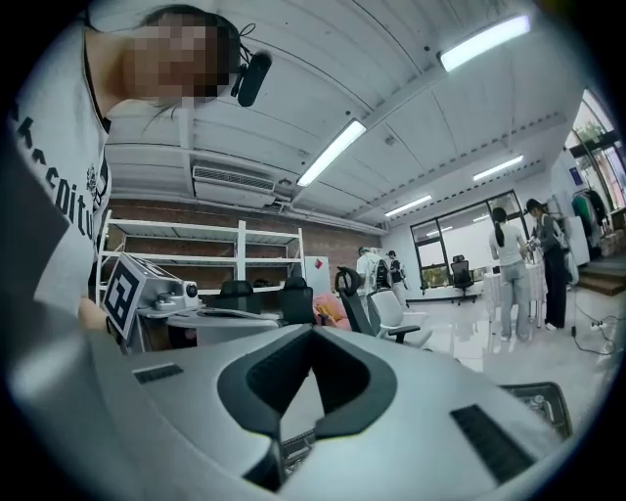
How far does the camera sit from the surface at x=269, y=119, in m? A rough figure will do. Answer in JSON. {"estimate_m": 1.3}
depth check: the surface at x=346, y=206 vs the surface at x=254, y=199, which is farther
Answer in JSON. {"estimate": "surface at x=346, y=206"}
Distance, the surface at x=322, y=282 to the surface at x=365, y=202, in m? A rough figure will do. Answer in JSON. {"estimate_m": 2.2}
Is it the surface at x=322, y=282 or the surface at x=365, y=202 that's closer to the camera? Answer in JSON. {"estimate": "surface at x=322, y=282"}
